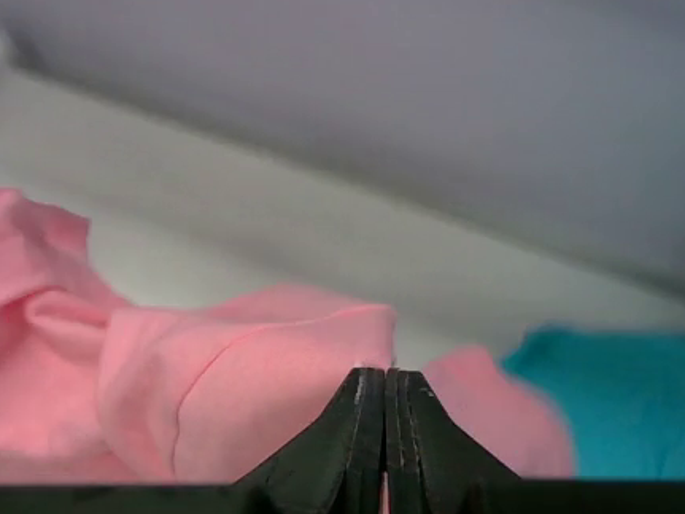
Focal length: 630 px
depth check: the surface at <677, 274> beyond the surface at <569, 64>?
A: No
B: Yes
B: Yes
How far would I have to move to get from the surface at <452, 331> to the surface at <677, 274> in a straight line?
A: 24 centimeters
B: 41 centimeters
A: 24 centimeters
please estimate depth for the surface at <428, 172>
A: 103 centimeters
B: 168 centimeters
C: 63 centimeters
C: 63 centimeters
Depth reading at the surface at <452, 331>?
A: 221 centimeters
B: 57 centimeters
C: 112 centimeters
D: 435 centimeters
B: 57 centimeters
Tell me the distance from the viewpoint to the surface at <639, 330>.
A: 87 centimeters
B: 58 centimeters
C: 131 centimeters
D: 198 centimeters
B: 58 centimeters
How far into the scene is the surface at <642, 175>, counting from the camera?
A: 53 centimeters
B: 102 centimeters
A: 53 centimeters
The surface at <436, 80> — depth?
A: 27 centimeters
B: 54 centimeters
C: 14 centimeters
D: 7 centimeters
B: 54 centimeters
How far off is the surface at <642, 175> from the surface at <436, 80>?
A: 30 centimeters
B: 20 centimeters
B: 20 centimeters
